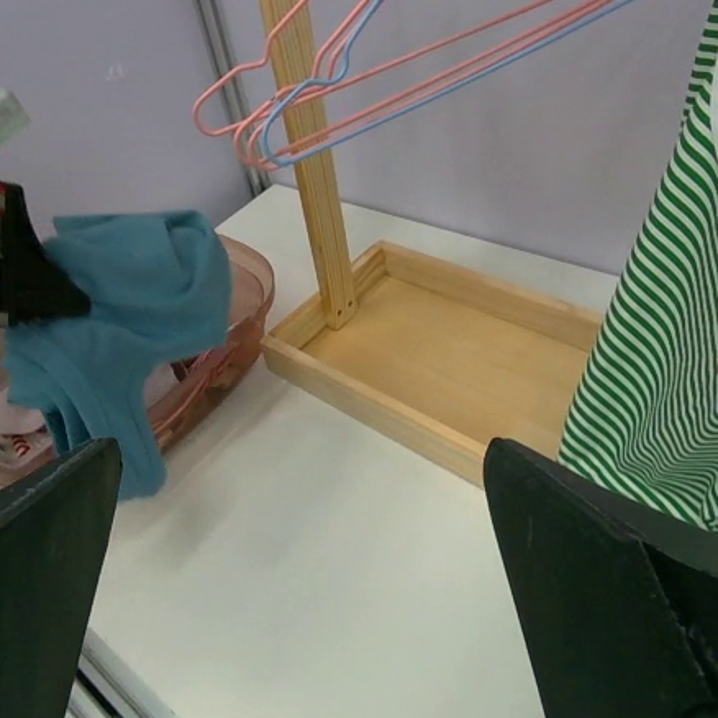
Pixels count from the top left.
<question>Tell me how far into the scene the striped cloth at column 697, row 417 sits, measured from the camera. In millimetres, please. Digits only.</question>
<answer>431</answer>
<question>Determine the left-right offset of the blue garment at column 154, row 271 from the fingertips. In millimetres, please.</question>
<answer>121 left</answer>
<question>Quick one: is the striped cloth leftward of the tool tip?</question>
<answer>no</answer>
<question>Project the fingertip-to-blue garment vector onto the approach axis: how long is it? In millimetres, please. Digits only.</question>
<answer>314</answer>
